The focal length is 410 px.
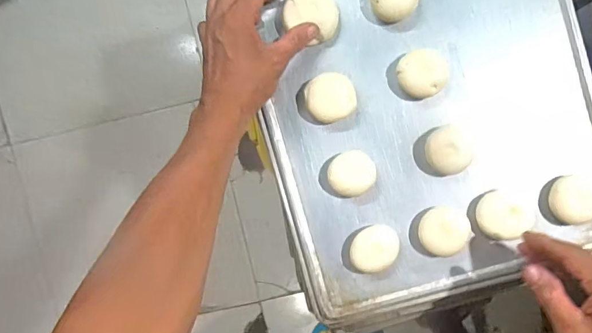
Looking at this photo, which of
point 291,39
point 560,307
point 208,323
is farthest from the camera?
point 208,323

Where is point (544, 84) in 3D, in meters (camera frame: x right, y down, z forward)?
(0.254, -0.085, 0.404)

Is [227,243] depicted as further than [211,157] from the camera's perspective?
Yes

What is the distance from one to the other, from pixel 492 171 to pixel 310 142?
0.636 feet

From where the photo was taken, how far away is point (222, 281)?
1.17 m

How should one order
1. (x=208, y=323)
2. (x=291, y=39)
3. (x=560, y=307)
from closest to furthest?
1. (x=560, y=307)
2. (x=291, y=39)
3. (x=208, y=323)

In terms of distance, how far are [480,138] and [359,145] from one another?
12.6cm

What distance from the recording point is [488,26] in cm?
41.3

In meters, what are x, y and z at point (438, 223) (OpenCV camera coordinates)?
(0.144, 0.058, 0.406)

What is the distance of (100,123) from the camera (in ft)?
4.13

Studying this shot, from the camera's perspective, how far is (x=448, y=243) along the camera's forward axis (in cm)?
40.3

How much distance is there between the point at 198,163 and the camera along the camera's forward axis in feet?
1.11

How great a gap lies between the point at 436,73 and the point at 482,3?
9.1cm

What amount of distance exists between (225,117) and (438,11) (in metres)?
0.24

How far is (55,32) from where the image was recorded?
3.925ft

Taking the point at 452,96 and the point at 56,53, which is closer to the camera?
the point at 452,96

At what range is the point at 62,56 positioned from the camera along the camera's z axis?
47.64 inches

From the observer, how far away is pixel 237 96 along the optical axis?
0.37m

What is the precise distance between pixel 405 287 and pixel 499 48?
0.883ft

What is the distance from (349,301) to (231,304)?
0.81 m

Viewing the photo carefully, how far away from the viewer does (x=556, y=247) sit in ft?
1.09

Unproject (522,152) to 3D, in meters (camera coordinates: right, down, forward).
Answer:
(0.235, -0.015, 0.411)

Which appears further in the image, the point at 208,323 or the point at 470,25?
the point at 208,323
